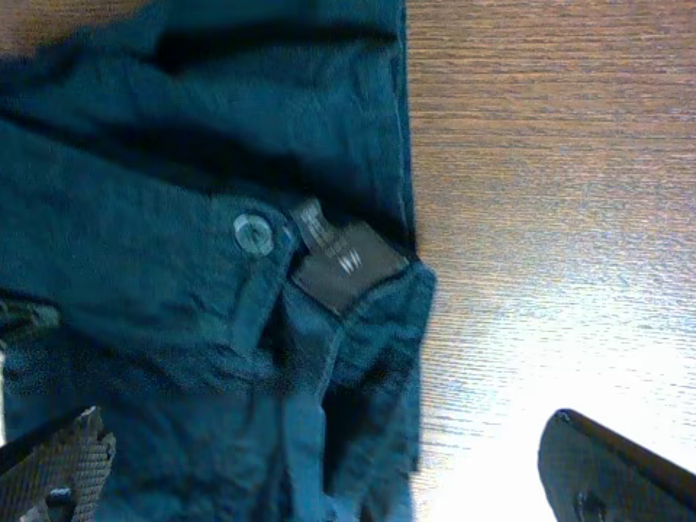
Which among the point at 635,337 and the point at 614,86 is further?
the point at 635,337

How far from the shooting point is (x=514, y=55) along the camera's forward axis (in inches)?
8.29

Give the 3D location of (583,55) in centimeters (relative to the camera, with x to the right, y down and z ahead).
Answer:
(10.1, -8.9, 20.7)

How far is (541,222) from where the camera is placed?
23.0 centimetres

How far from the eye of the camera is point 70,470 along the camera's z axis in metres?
0.079

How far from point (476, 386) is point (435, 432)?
39 mm

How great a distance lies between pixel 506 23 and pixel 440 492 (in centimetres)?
25.8

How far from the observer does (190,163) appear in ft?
0.802

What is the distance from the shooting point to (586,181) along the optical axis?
0.222 meters

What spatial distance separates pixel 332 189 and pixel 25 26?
0.188m

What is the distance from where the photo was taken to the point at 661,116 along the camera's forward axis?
0.686 feet

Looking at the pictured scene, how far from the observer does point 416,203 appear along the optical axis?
0.237m

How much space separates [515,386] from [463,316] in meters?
0.049

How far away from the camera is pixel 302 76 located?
217 mm

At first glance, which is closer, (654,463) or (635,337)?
(654,463)

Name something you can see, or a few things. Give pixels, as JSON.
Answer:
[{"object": "waistband button", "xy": [251, 231]}]

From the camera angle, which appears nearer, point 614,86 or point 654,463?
point 654,463

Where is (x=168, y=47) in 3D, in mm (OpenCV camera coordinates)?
(-90, -107, 229)
